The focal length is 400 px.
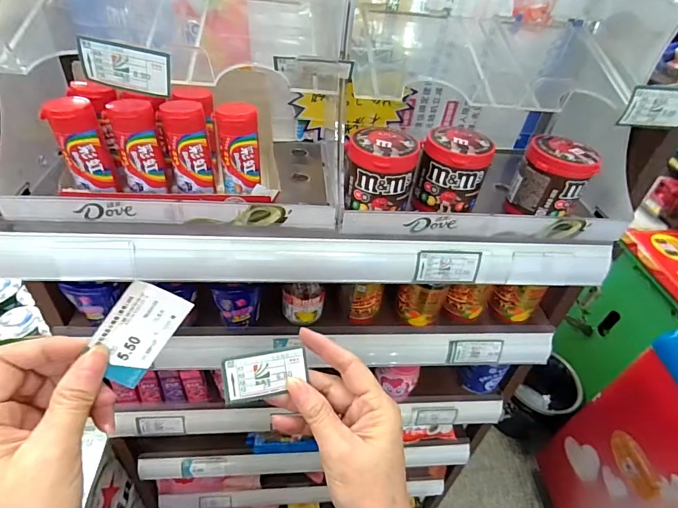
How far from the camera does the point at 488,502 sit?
1401mm

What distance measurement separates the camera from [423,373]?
62.0cm

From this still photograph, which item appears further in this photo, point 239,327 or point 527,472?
point 527,472

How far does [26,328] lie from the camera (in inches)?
23.06

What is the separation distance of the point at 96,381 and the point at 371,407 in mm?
181

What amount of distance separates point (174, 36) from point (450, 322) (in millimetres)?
461

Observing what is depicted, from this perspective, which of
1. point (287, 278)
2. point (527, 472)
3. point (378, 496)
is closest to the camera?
point (378, 496)

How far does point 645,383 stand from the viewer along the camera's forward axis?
39.28 inches

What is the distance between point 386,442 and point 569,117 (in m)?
0.438

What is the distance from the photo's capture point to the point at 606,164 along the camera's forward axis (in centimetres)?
43.8

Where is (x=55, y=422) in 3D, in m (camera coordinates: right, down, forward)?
(-0.159, 0.095, 0.221)

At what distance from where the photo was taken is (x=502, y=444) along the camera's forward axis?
155.5 centimetres

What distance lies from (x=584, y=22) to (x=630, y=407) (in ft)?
3.268

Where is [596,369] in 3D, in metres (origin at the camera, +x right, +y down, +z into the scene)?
(0.908, 0.409, 1.438)

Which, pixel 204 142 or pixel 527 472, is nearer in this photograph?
pixel 204 142

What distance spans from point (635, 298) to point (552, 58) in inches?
42.88

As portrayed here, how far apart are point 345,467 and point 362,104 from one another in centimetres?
39.4

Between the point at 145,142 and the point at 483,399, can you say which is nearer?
the point at 145,142

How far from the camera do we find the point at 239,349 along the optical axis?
46.9 cm

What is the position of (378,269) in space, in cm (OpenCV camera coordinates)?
(3.9, 1.5, 39.9)

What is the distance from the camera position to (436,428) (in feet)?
2.461

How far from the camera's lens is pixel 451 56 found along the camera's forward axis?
454 millimetres

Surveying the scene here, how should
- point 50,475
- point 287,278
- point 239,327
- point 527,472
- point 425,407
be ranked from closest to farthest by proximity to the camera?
point 50,475 → point 287,278 → point 239,327 → point 425,407 → point 527,472
